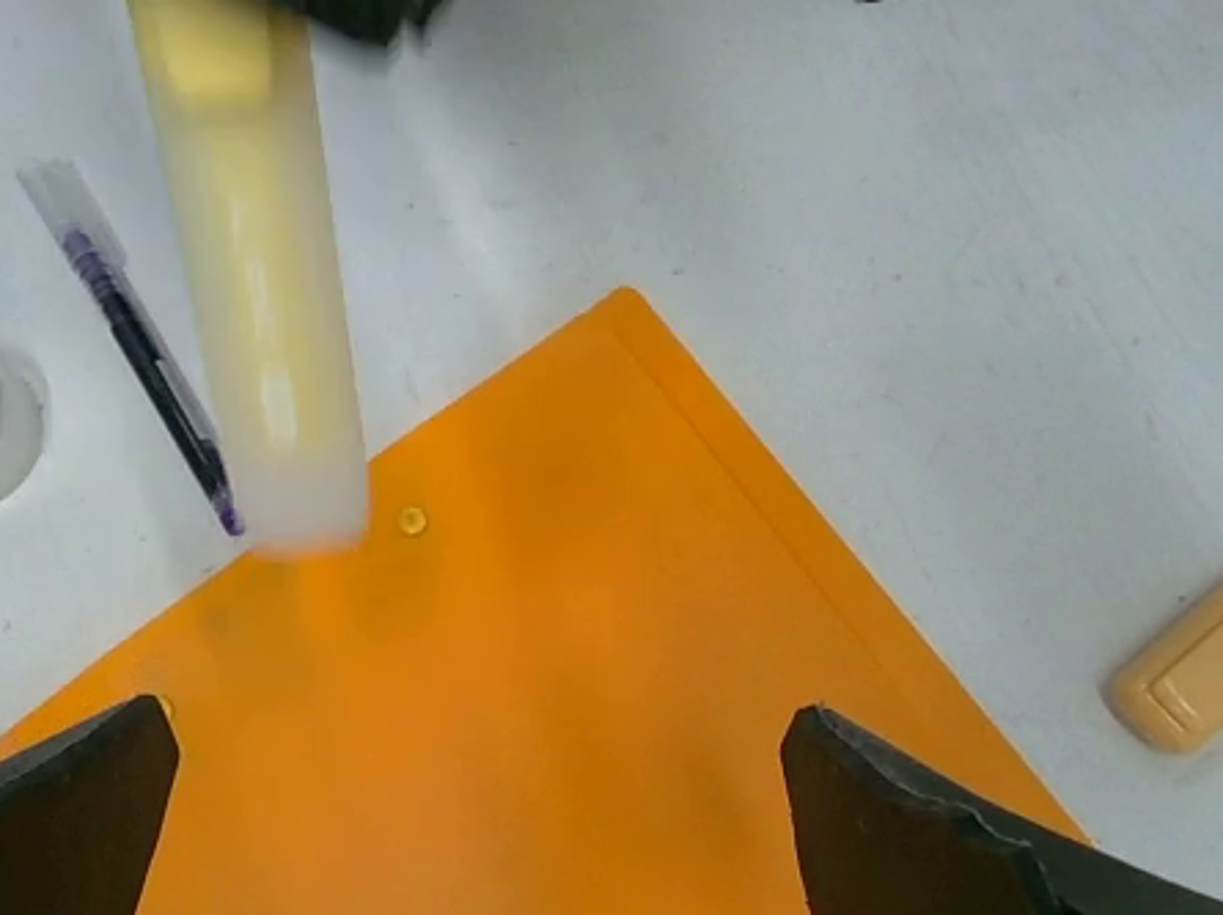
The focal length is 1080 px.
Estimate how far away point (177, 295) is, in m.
0.33
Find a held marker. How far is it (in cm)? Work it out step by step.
Pixel: (251, 237)
Edge pixels: (185, 254), (333, 222)
Size in the image = √((333 − 185)² + (254 − 222)²) = 151 px
Actual size ≈ 2.4 cm
Depth = focal length × actual size ÷ size in the image = 1080 × 2.4 ÷ 151 = 17.2 cm
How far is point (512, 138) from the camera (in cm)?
31.7
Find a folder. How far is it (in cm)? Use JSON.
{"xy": [545, 872], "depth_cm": 27.3}
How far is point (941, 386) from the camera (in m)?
0.28
